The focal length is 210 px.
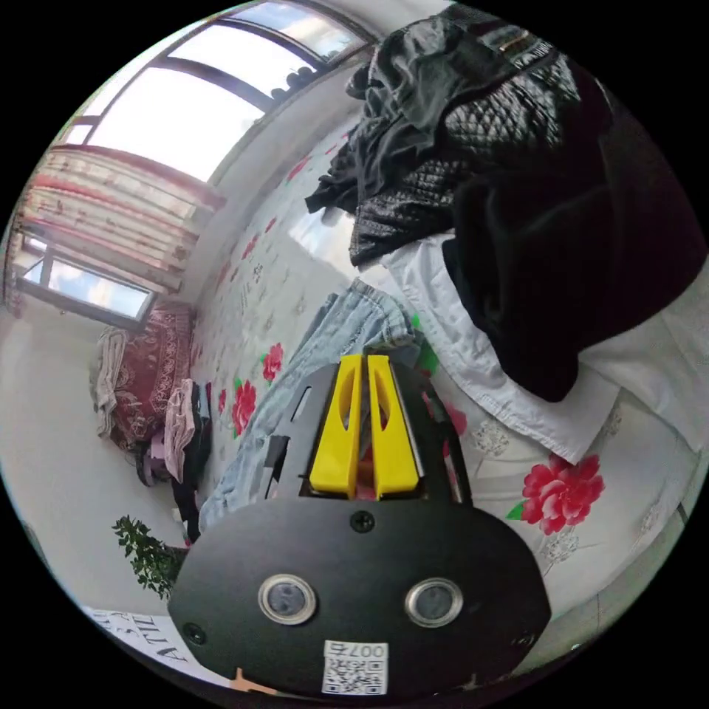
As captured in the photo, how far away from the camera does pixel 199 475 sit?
726mm

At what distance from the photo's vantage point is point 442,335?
0.230 meters

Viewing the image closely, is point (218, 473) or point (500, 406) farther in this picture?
point (218, 473)

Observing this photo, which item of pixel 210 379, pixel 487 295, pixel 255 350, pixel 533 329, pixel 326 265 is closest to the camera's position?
pixel 533 329

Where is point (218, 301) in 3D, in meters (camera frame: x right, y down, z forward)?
(-0.819, -0.376, 1.091)

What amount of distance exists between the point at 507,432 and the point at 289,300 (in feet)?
1.690

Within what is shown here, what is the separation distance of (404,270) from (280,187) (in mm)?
1402

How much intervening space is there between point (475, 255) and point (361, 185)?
0.403m

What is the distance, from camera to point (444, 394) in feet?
0.728

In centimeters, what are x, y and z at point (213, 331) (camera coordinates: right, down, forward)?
(-77.1, -17.6, 99.9)

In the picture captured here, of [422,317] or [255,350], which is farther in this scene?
[255,350]

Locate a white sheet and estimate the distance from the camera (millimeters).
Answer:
[509,399], 170 millimeters

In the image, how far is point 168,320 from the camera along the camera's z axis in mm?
1358

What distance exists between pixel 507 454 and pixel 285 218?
3.363 ft

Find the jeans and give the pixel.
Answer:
[347, 324]

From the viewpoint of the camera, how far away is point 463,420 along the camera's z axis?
201mm

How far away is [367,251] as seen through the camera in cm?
34.3

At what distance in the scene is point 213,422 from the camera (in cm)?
71.0

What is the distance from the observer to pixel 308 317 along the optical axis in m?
0.431
